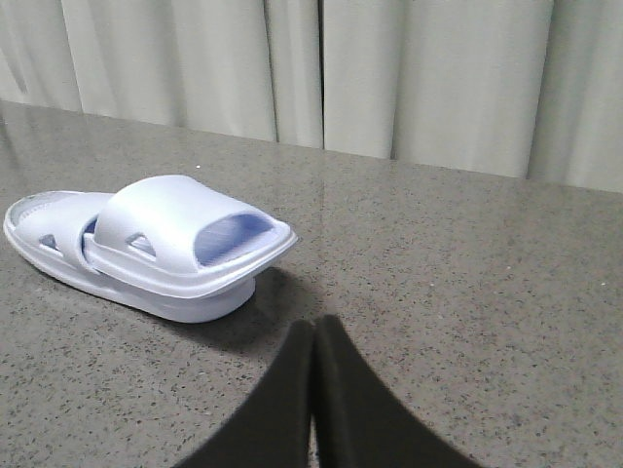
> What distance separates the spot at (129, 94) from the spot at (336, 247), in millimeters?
Around 506 mm.
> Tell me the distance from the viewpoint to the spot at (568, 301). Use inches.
Around 14.7 in.
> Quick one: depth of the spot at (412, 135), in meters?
Around 0.619 m.
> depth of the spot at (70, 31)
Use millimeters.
Around 756 mm.
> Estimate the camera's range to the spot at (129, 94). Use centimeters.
Around 76.7 cm.
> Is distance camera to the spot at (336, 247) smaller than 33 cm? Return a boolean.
False
